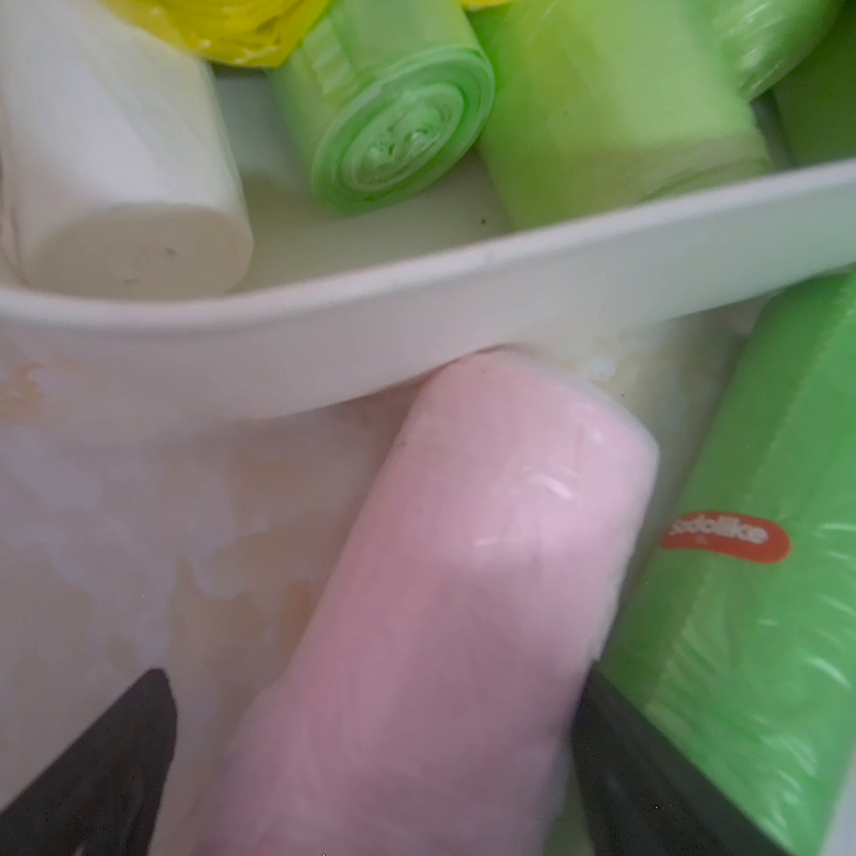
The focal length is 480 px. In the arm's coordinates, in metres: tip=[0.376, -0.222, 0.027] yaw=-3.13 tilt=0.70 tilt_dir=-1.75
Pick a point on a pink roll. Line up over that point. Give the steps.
Pink roll: pixel (440, 590)
Going straight down, the gripper lands at: (370, 695)
Offset right in the picture: about 0.007 m
Offset up in the picture: about 0.021 m
Picture right, in the arm's axes = (cos(yaw), sin(yaw)) = (cos(-3.13), sin(-3.13)) = (-1.000, -0.012)
Picture up, in the arm's axes = (-sin(yaw), cos(yaw)) = (0.012, -1.000)
Move = offset right * picture right + offset up * picture up = 0.007 * (-1.000, -0.012) + 0.021 * (0.012, -1.000) = (-0.007, -0.021) m
Goal = tip + move = (0.376, -0.222) + (-0.007, -0.021) = (0.369, -0.243) m
Length of the move = sqrt((-0.007)^2 + (-0.021)^2) = 0.022 m
Lined up already (within 0.02 m)? 0.022 >= 0.02, so no
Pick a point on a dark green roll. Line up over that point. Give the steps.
Dark green roll: pixel (801, 590)
Going straight down, the gripper lands at: (370, 695)
Offset right in the picture: about 0.078 m
Offset up in the picture: about 0.019 m
Picture right, in the arm's axes = (cos(yaw), sin(yaw)) = (cos(-3.13), sin(-3.13)) = (-1.000, -0.012)
Picture up, in the arm's axes = (-sin(yaw), cos(yaw)) = (0.012, -1.000)
Move = offset right * picture right + offset up * picture up = 0.078 * (-1.000, -0.012) + 0.019 * (0.012, -1.000) = (-0.078, -0.020) m
Goal = tip + move = (0.376, -0.222) + (-0.078, -0.020) = (0.298, -0.242) m
Length of the move = sqrt((-0.078)^2 + (-0.020)^2) = 0.081 m
Lined up already (within 0.02 m)? 0.081 >= 0.02, so no
